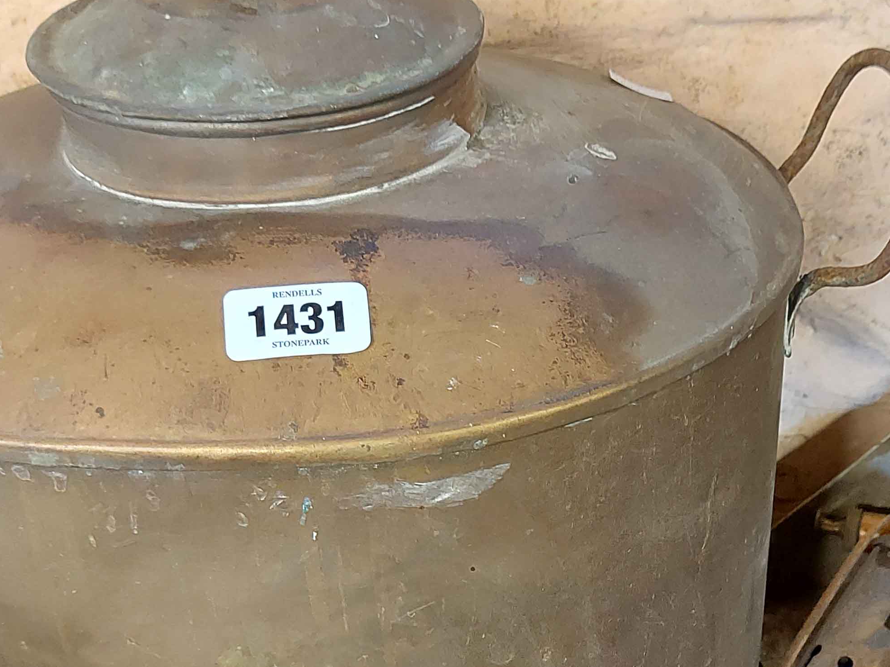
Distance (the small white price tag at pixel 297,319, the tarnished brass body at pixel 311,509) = 6.6cm
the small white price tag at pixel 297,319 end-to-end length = 4.9cm
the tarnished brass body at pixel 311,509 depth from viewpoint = 52.9cm
